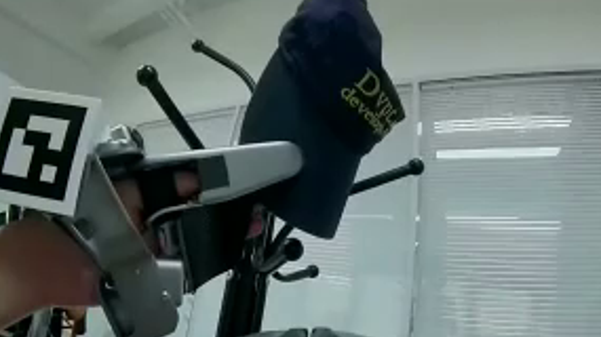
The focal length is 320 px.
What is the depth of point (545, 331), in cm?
102.6
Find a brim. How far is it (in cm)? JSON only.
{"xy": [315, 201], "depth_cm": 22.8}
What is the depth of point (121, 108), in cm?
254.2
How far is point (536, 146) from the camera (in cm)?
123.0
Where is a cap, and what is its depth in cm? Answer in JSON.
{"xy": [323, 95], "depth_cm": 22.3}
